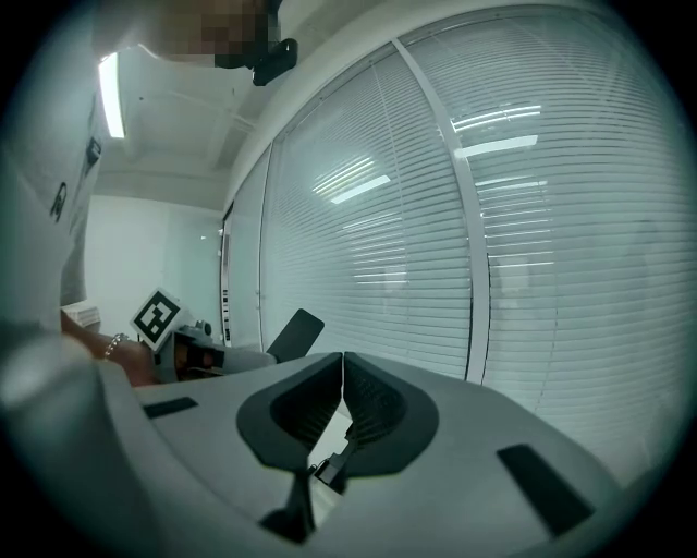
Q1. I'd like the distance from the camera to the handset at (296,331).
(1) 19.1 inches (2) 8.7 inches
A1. (2) 8.7 inches

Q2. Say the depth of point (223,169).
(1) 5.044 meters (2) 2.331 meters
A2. (2) 2.331 meters

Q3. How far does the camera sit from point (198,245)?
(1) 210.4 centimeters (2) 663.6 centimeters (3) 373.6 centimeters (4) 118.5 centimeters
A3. (1) 210.4 centimeters

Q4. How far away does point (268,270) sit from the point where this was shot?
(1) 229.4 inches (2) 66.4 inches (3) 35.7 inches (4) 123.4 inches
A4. (3) 35.7 inches

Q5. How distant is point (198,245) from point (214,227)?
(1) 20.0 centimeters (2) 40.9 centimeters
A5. (2) 40.9 centimeters

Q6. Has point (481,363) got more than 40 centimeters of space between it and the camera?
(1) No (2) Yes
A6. (1) No

